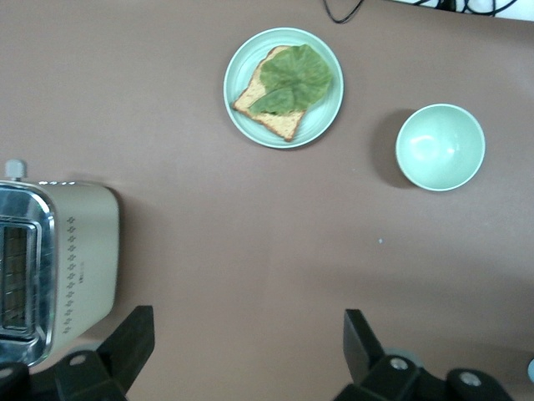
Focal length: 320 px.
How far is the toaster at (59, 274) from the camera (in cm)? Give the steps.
True span: about 24.1 cm
Edges: (59, 181), (59, 347)
Span in the image = 347 - 181 = 166 px
Depth = focal length * true span / span in the image = 320 * 24.1 / 166 = 46.5 cm
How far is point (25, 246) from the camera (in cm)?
44.1
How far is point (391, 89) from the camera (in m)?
0.56
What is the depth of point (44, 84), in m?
0.59
